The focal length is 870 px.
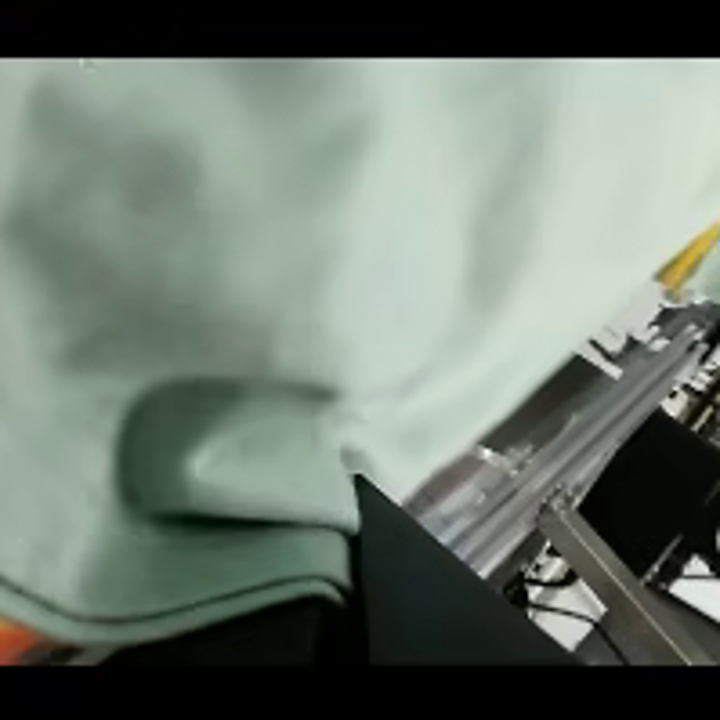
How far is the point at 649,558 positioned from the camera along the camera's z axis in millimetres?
638

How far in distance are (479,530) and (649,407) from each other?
0.806 feet

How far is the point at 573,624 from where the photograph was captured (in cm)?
66.5

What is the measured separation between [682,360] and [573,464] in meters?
0.247

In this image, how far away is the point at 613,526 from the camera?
2.142ft

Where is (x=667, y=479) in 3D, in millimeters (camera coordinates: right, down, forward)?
(223, 87, 633)

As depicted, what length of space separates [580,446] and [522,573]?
0.135 m

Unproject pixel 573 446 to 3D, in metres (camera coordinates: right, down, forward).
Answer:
(0.139, 0.057, 0.568)

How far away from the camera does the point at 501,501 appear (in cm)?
49.9

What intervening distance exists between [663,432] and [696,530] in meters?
0.075

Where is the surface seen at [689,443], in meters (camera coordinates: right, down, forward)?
(0.244, 0.062, 0.649)

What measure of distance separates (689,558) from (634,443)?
0.097 metres

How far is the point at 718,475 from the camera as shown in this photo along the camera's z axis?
62.7 cm

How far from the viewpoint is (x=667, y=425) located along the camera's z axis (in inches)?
25.94

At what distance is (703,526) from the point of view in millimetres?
618

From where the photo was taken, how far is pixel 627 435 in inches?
24.89

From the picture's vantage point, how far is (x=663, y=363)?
2.377 ft
